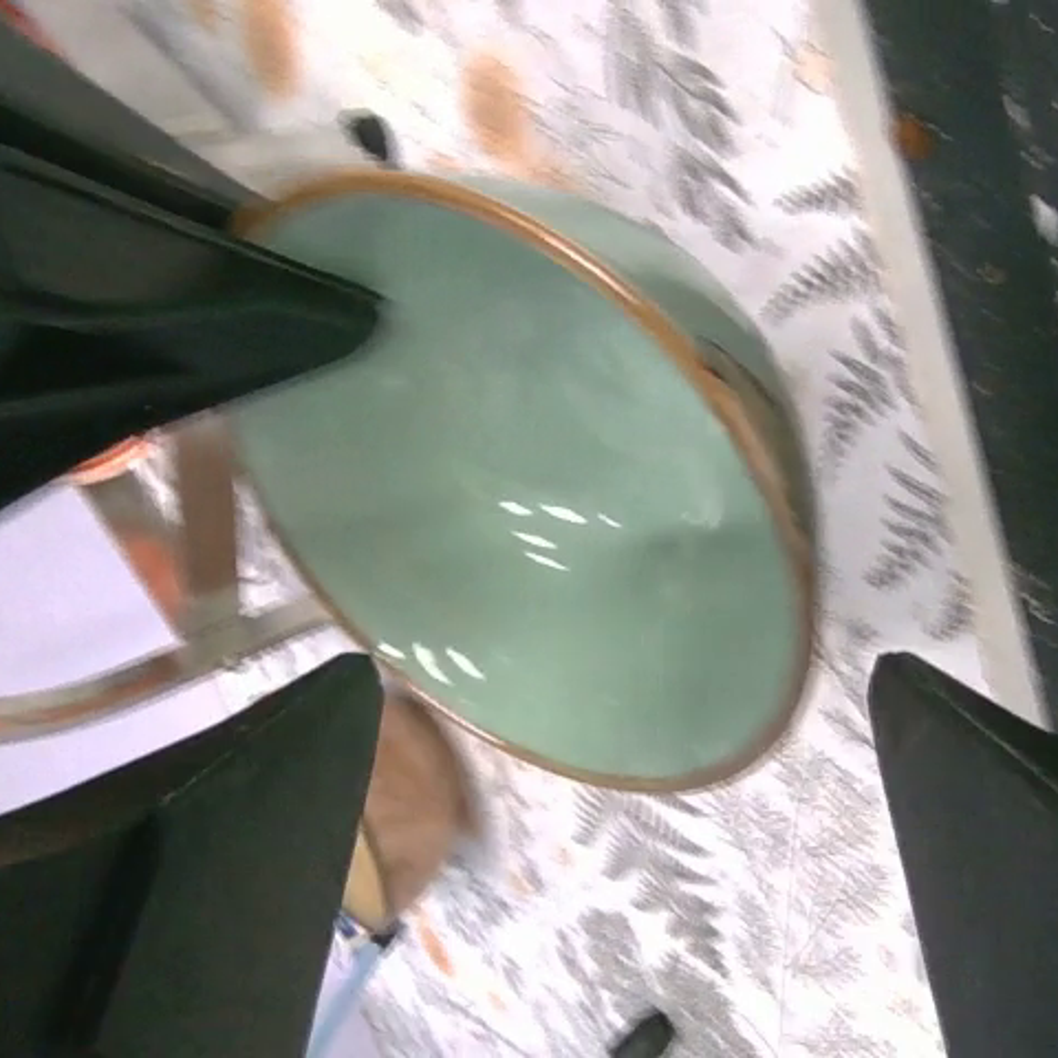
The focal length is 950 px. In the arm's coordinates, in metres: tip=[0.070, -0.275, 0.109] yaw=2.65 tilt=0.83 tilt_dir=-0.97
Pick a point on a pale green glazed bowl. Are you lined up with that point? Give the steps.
Pale green glazed bowl: pixel (527, 479)
Spot straight below the gripper: (726, 600)
Offset right in the image ≈ -0.057 m
Offset up in the image ≈ 0.002 m
Image right, in the arm's axes = (cos(yaw), sin(yaw)) = (cos(2.65), sin(2.65)) = (-0.882, 0.472)
Image up, in the arm's axes = (-sin(yaw), cos(yaw)) = (-0.472, -0.882)
Move = offset right * image right + offset up * image up = -0.057 * (-0.882, 0.472) + 0.002 * (-0.472, -0.882) = (0.049, -0.029) m
New position = tip + move = (0.070, -0.275) + (0.049, -0.029) = (0.119, -0.304) m
Length of the move = sqrt(0.049^2 + (-0.029)^2) = 0.057 m
Lined up (within 0.02 m)? 0.057 >= 0.02, so no
